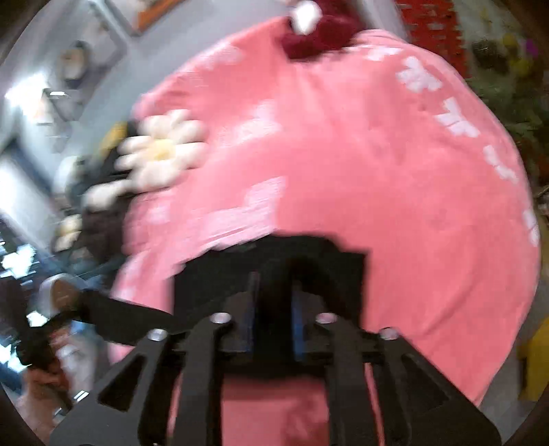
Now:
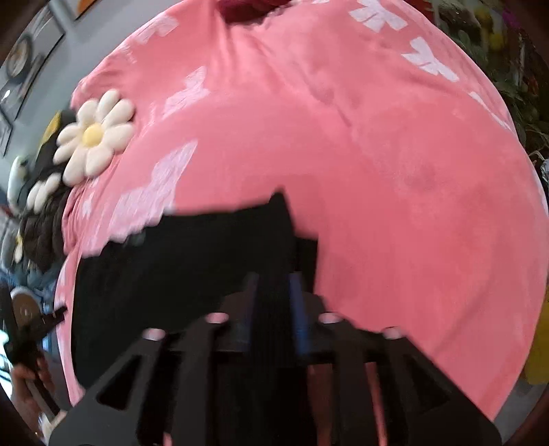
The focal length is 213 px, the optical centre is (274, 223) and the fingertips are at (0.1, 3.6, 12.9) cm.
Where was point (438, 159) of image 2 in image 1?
[450, 207]
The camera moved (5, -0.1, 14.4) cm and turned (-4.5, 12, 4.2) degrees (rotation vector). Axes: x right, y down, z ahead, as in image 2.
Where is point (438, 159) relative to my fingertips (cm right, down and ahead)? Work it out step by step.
Match in image 1: (450, 207)
Lens distortion: too large to triangulate
Depth ~ 16.8 cm
Right of the camera ~ 17.4 cm
Down from the camera ~ -6.9 cm
From the fingertips = (right, down, depth) - fingertips = (17.4, -6.9, 16.8) - (0.1, 3.6, 12.9) = (17.3, -10.5, 3.9) cm
Between the fingers? no
